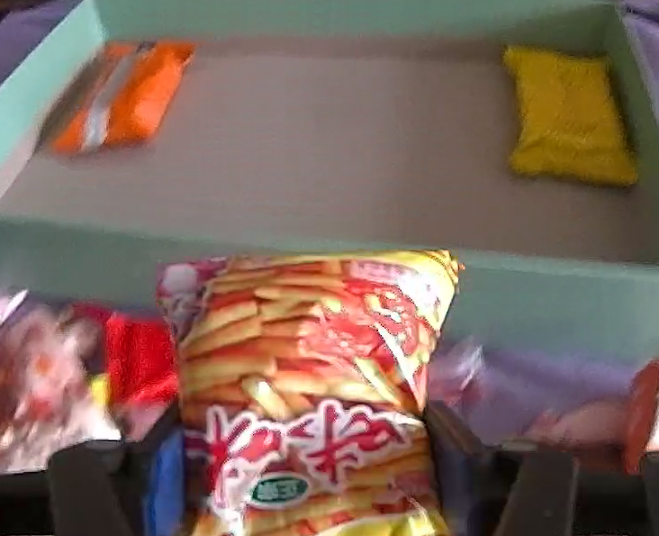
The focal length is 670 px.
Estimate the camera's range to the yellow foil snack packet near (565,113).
approx. 35.6 centimeters
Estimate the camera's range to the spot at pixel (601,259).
approx. 31.0 centimeters
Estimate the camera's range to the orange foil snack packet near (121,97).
approx. 40.4 centimeters
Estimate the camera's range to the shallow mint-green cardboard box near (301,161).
approx. 37.9 centimeters
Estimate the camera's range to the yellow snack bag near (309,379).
approx. 12.6 centimeters
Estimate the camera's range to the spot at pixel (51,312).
approx. 32.0 centimeters
